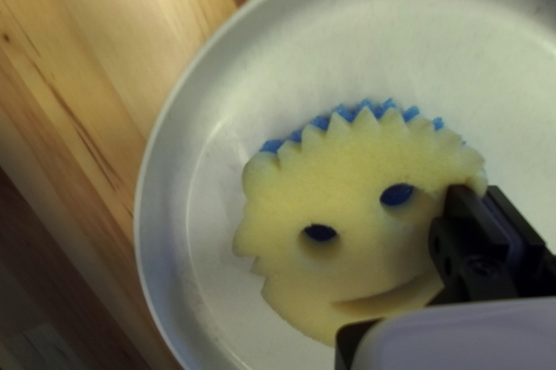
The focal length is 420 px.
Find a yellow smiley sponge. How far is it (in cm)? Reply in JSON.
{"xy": [356, 250], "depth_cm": 16.4}
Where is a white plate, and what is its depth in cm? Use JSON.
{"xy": [164, 203], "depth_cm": 19.1}
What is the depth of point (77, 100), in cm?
18.6
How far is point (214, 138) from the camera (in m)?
0.188
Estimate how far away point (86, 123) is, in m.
0.190
